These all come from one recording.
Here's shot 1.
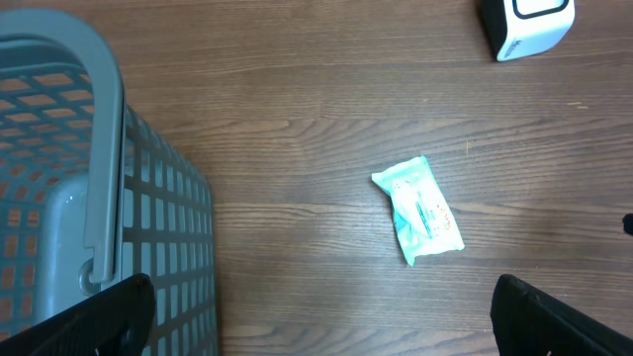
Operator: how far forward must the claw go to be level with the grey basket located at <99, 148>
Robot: 3.7 inches
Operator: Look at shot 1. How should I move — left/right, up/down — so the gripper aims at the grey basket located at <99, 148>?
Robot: Left: 4.7 inches and up: 0.4 inches
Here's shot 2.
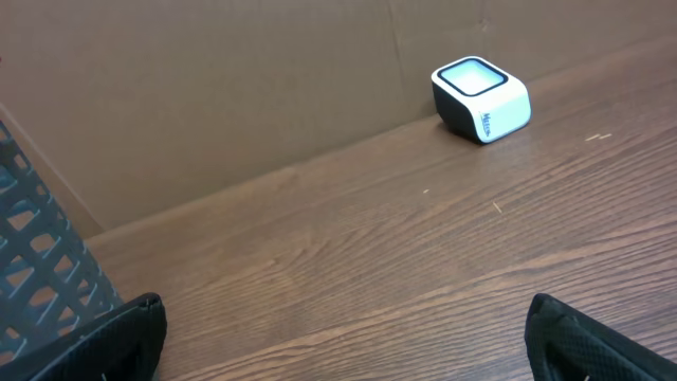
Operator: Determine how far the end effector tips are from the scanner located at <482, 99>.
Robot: 17.2 inches
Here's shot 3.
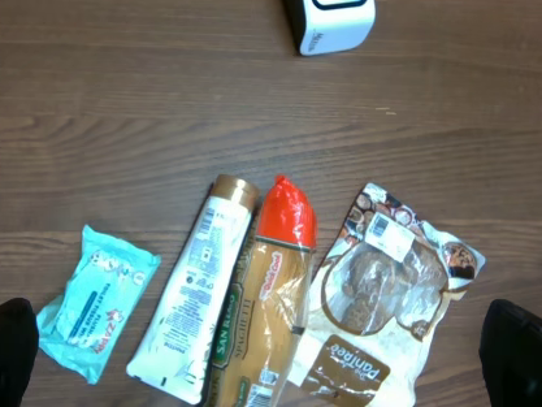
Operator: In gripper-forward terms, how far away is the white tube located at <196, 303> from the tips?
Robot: 9.3 inches
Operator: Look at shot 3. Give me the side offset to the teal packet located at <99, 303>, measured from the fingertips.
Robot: Left: 5.6 inches
